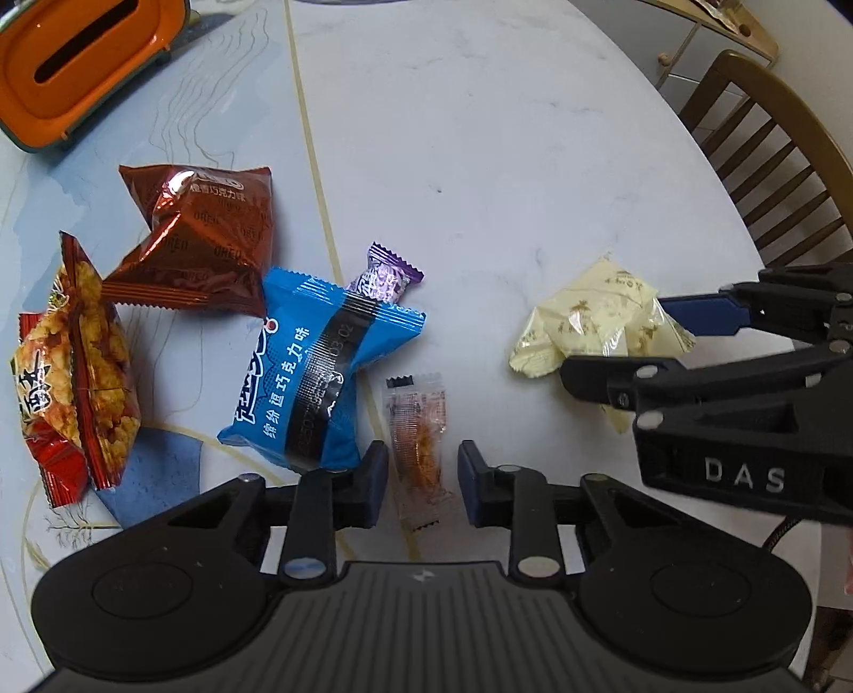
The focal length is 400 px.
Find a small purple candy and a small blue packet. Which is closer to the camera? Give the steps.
Small purple candy: pixel (386, 277), depth ≈ 17.8 cm
Small blue packet: pixel (321, 330), depth ≈ 14.4 cm
Compare the depths: 14.4 < 17.8
Closer: small blue packet
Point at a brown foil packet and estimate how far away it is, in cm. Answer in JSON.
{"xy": [206, 254], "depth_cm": 14.1}
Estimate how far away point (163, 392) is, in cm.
16.7
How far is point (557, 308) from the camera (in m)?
0.159
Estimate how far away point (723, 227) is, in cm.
22.7
